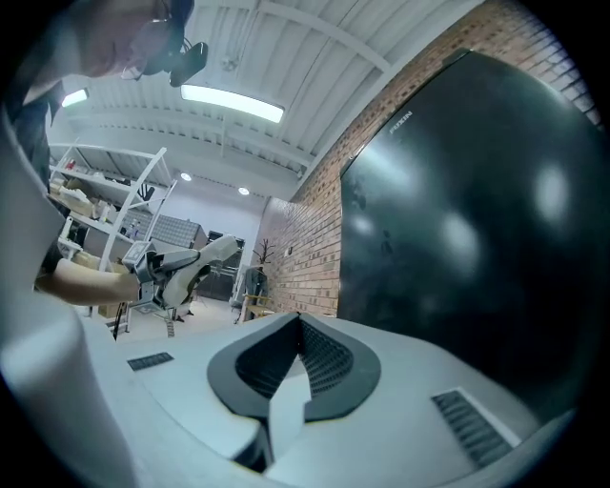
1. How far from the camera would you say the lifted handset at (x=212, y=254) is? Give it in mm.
I'd say 286 millimetres.
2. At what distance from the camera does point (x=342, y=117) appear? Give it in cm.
The camera is 143.6 centimetres from point (x=342, y=117).
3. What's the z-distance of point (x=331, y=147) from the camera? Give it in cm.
146.4 centimetres or so.
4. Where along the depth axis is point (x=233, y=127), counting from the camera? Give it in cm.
Estimated at 159.8 centimetres.
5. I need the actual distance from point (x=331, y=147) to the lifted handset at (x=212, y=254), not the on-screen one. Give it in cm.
About 171.3 centimetres.
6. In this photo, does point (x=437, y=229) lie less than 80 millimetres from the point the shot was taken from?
no
